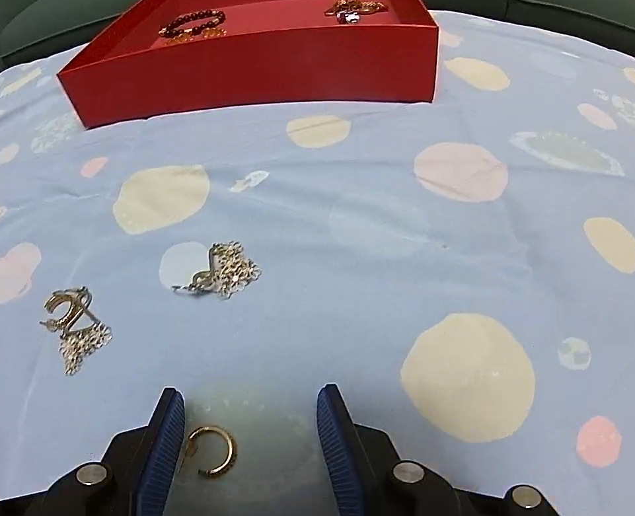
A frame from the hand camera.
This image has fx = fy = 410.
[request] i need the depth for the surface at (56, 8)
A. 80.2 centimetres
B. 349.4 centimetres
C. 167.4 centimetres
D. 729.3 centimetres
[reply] A
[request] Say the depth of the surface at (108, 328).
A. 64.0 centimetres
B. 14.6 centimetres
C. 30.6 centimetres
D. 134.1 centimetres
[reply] B
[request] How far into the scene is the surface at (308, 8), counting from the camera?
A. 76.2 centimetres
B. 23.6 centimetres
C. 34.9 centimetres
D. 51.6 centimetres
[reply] C
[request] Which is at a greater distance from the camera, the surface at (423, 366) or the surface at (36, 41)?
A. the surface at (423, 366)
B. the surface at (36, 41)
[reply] B
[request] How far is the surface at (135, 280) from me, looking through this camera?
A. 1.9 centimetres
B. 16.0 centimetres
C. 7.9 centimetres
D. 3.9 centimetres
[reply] B
